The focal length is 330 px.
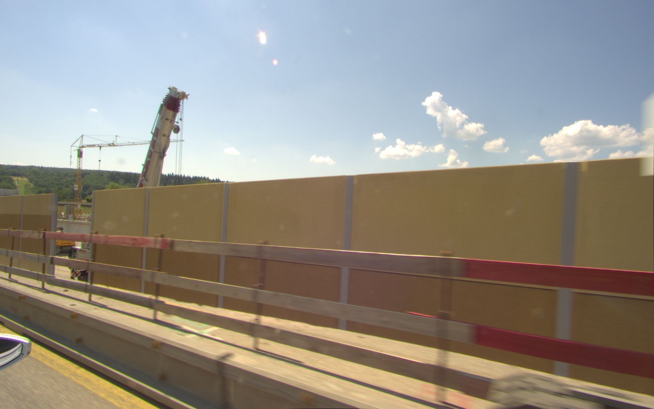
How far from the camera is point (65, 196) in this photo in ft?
64.9

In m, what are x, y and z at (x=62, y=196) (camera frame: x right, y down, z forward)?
(-15.64, -0.84, 19.72)

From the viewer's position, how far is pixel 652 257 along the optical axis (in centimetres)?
595

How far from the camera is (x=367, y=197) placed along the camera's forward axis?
29.3ft

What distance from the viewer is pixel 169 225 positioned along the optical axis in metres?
13.7

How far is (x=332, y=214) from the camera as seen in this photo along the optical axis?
9.54m

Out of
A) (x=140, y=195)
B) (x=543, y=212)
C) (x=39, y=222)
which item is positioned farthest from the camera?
(x=39, y=222)

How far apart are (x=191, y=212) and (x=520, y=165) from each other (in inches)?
437

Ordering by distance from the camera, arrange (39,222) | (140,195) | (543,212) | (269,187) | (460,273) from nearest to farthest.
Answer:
(543,212), (460,273), (269,187), (140,195), (39,222)

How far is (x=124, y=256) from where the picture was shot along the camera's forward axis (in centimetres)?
1553

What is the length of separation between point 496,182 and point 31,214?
2721cm

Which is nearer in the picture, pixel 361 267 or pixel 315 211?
pixel 361 267

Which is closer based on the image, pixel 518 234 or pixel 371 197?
pixel 518 234

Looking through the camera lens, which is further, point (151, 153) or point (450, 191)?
point (151, 153)

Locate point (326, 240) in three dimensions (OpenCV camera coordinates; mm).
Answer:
(-37, 813, 9614)

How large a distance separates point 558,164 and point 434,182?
245cm

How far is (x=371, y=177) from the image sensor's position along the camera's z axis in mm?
8896

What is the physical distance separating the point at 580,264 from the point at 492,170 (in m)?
2.42

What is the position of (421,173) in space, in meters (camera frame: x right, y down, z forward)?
(2.29, -0.87, 8.19)

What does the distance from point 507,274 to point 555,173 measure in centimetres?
219

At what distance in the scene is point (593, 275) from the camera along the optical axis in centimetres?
637

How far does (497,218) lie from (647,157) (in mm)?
2656

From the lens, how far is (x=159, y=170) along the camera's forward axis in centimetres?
2405
